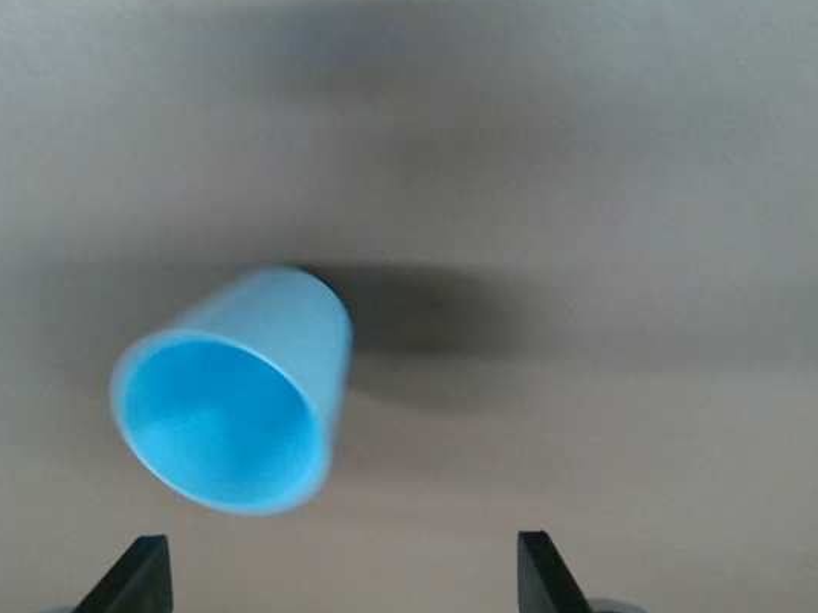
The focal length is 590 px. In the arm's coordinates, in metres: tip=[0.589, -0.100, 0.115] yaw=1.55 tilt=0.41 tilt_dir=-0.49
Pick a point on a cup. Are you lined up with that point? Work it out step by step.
Cup: at (226, 398)
Spot straight below the gripper: (413, 324)
Error right in the picture ≈ -0.076 m
Error up in the picture ≈ -0.019 m
Picture right, in the arm's axes = (cos(yaw), sin(yaw)) = (cos(1.55), sin(1.55)) = (0.021, 1.000)
Picture up, in the arm's axes = (-sin(yaw), cos(yaw)) = (-1.000, 0.021)
Move = error right × picture right + error up × picture up = -0.076 × (0.021, 1.000) + (-0.019) × (-1.000, 0.021) = (0.017, -0.076) m
Goal = tip + move = (0.589, -0.100) + (0.017, -0.076) = (0.606, -0.176) m
Distance to move = √(0.017² + (-0.076)²) = 0.078 m
Lined up (within 0.02 m)? 0.078 ≥ 0.02, so no
